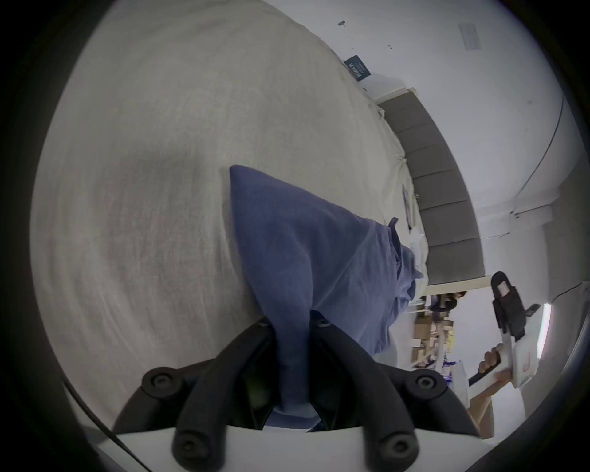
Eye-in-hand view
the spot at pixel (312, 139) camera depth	6.8 in
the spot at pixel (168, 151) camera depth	2.8 in
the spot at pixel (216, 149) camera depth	3.6 in
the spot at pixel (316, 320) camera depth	3.7 in
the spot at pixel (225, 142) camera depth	3.8 in
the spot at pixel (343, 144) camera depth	9.2 in
